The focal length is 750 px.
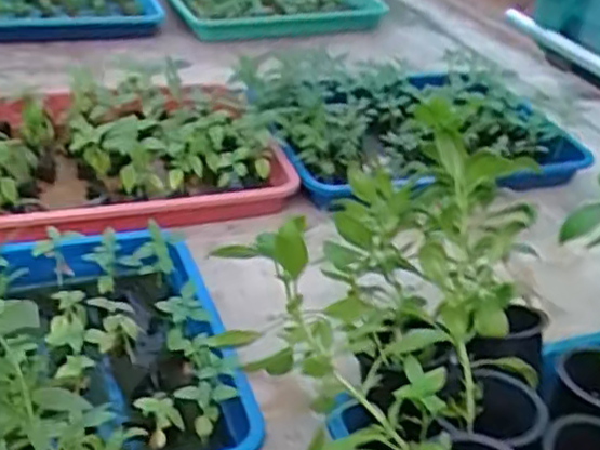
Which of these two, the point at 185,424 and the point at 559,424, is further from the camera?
the point at 185,424

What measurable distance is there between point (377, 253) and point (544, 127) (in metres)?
0.503

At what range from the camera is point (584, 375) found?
574mm

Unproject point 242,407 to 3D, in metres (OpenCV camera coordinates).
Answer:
(-0.042, 0.135, 0.554)

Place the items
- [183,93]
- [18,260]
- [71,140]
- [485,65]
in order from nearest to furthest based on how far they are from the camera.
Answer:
1. [18,260]
2. [71,140]
3. [183,93]
4. [485,65]

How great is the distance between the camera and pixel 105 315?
0.646m

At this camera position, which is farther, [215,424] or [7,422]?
[215,424]

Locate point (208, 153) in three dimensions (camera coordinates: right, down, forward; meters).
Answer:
(-0.113, -0.088, 0.918)

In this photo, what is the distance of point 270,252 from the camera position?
0.503 metres

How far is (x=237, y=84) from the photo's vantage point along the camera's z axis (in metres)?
0.965

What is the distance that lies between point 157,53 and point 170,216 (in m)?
0.604

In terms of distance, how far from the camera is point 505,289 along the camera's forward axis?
52.6cm

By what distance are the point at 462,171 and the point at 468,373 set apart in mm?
161

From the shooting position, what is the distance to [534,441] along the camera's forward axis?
1.574ft

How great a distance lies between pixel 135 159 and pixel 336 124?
9.37 inches

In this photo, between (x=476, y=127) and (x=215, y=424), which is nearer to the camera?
(x=215, y=424)

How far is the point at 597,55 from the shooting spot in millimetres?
1494

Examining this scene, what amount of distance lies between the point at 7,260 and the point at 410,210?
1.260 feet

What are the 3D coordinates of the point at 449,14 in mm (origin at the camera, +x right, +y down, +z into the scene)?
(302, -425, 1512)

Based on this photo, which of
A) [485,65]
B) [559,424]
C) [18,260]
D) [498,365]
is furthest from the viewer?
[485,65]

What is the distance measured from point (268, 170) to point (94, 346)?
0.370m

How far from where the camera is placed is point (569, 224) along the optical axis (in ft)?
1.916

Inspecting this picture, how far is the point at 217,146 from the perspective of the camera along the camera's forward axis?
923 millimetres
